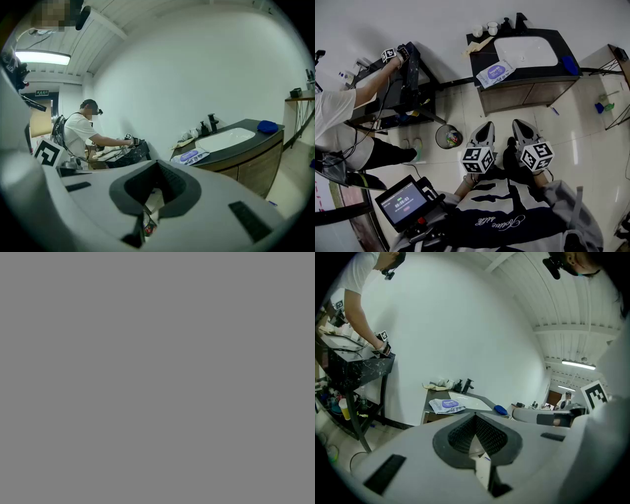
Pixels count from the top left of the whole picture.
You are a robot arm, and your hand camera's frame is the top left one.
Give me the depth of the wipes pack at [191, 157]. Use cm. 36.7 cm.
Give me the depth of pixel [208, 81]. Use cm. 60.1 cm.
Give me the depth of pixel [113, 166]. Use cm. 54.3 cm.
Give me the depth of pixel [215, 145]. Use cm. 45.5 cm.
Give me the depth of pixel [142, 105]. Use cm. 93.3 cm.
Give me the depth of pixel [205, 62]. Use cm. 56.6 cm.
